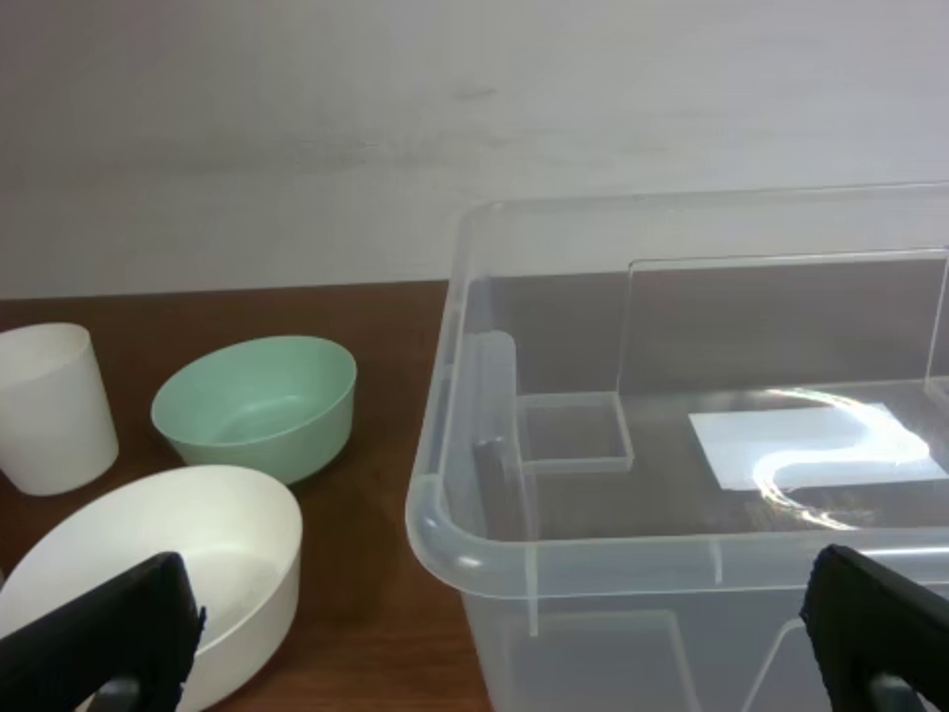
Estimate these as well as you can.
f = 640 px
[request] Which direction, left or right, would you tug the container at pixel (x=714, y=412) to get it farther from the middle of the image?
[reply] Right.
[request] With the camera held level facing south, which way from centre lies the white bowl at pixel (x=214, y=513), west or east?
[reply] East.
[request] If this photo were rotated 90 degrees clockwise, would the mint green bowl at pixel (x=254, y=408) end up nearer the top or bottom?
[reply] Top.
